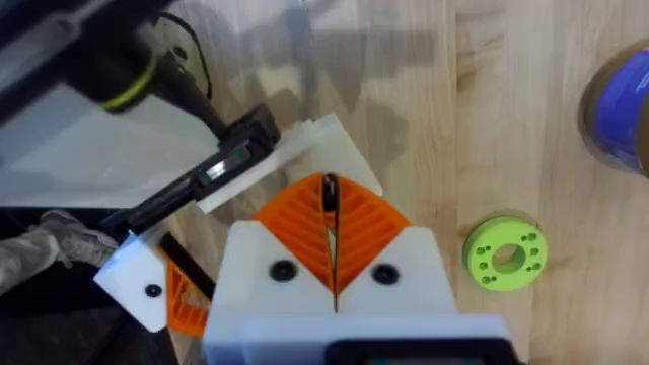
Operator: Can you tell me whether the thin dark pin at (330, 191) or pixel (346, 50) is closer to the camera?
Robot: The thin dark pin at (330, 191)
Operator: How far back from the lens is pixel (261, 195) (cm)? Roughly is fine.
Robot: 40cm
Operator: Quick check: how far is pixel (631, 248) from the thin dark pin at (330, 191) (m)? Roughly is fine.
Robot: 0.44m
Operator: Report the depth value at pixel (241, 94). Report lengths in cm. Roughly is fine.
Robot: 37cm
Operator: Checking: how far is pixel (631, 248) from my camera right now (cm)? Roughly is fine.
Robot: 43cm
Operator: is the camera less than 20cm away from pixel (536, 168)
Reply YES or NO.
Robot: NO
